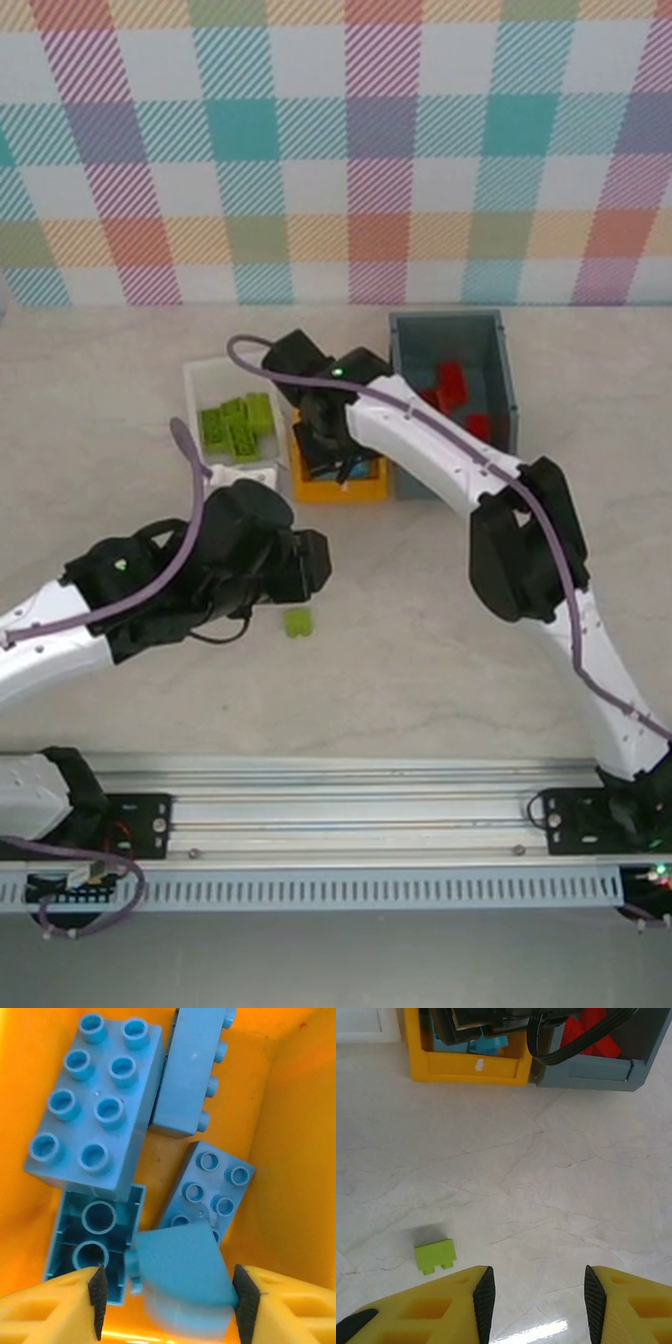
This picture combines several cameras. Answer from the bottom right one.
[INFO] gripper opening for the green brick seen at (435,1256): 0.8 inches
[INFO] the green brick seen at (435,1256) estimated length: 1.2 inches
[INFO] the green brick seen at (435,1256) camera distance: 9.1 inches
